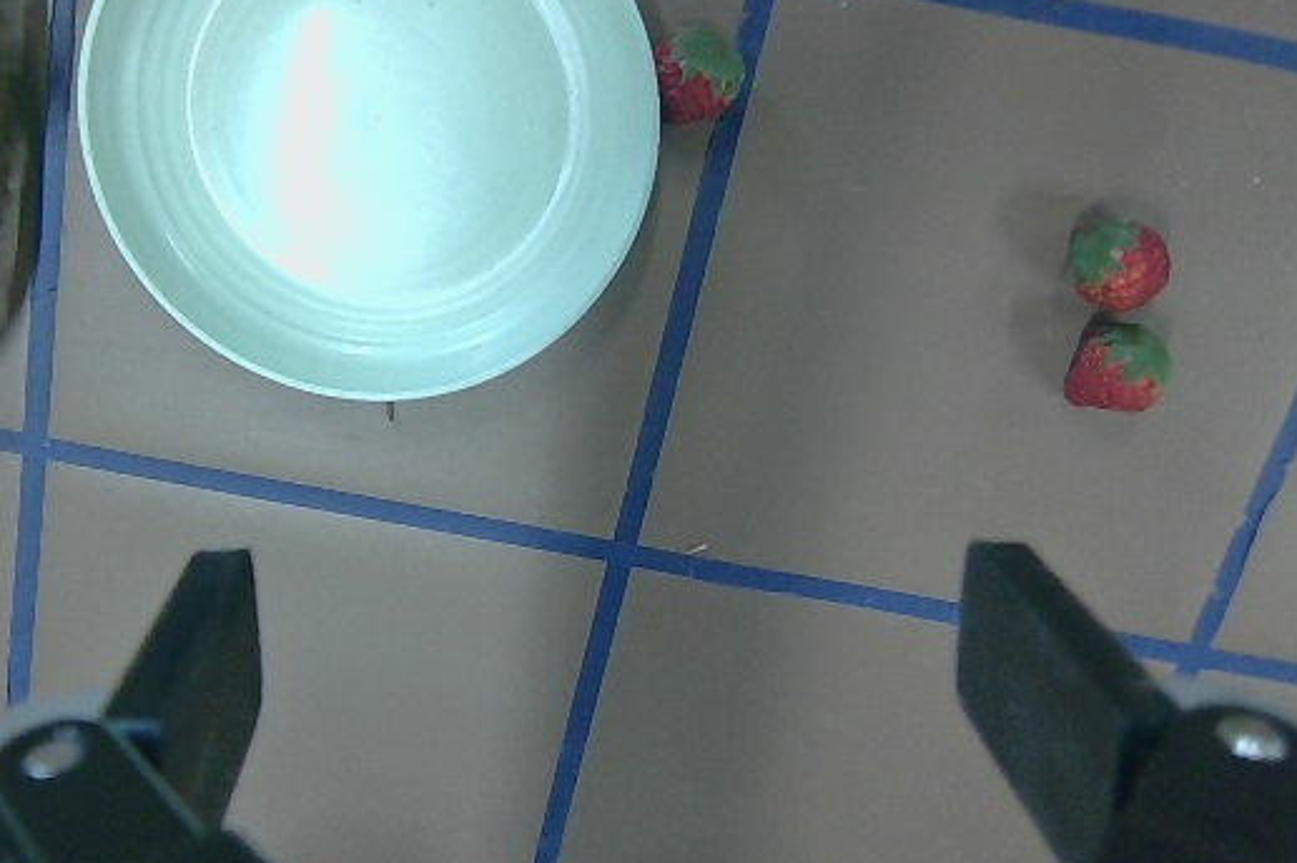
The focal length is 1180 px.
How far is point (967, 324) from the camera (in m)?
0.436
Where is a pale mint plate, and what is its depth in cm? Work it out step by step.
Location: (370, 96)
Edges: (79, 110), (656, 110)
Span in pixels = 656 - 79 = 577 px
Physical span ≈ 19.4 cm
Depth = focal length · physical span / span in pixels = 1180 · 19.4 / 577 = 39.7 cm
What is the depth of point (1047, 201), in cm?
42.1
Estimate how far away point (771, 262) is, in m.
0.431
